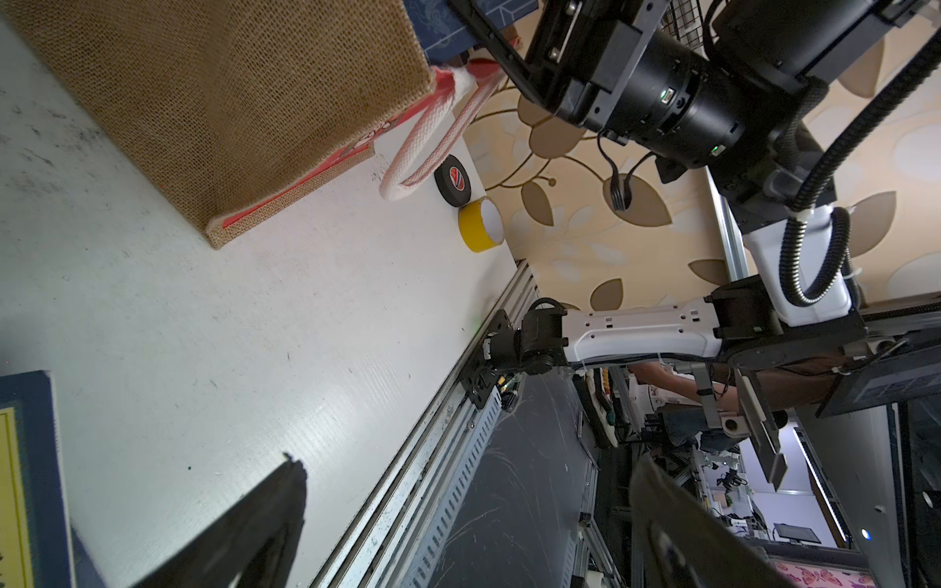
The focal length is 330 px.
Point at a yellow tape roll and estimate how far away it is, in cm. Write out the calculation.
Pixel: (481, 223)
Endpoints: (471, 202), (490, 248)
Size in the image = √((490 − 471)² + (248 − 202)²) = 50 px
Physical size ≈ 8.6 cm
Distance from the camera = focal length × physical size / size in the image = 330 × 8.6 / 50 = 56.8 cm
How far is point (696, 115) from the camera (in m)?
0.214
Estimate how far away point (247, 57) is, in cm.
18.8
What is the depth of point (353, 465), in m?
0.338
